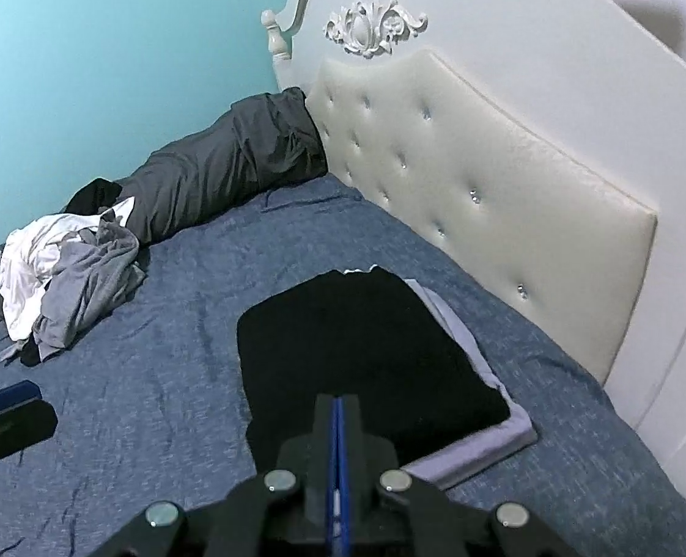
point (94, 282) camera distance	0.770 m.
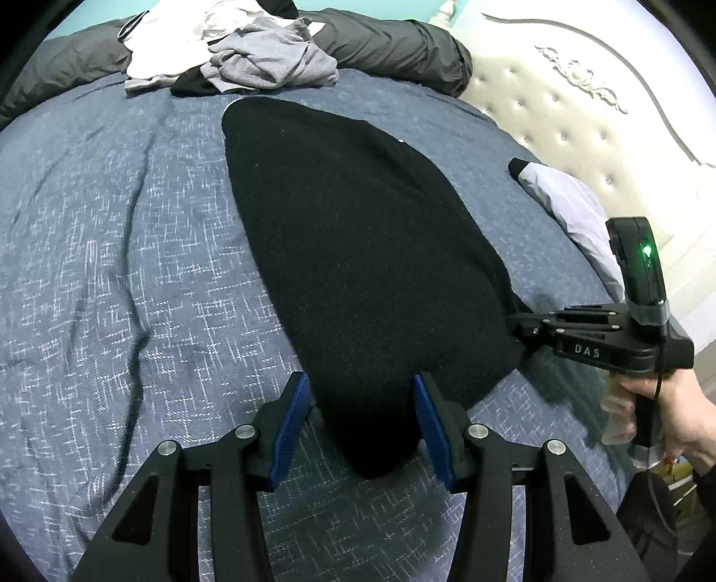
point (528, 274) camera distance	0.293 m.
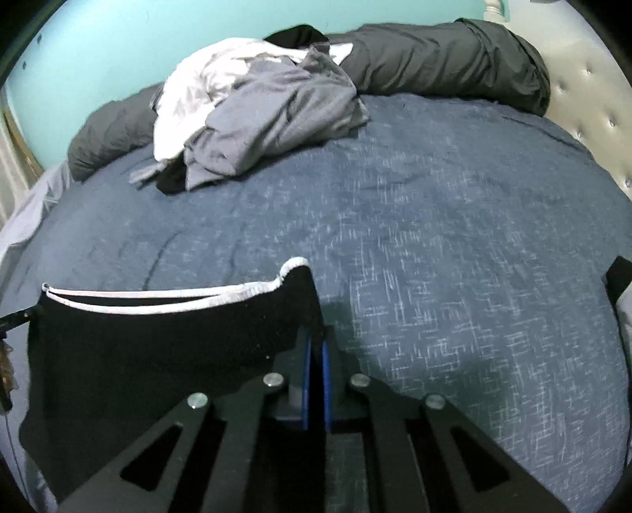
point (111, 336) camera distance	0.130 m.
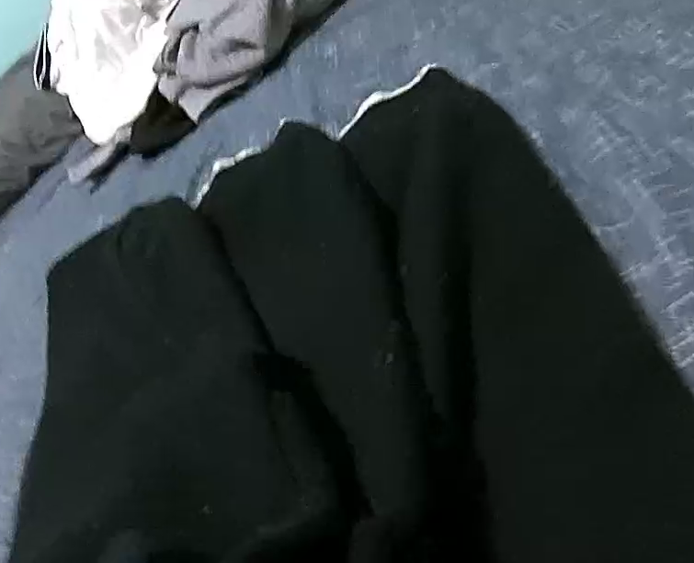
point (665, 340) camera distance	0.138 m.
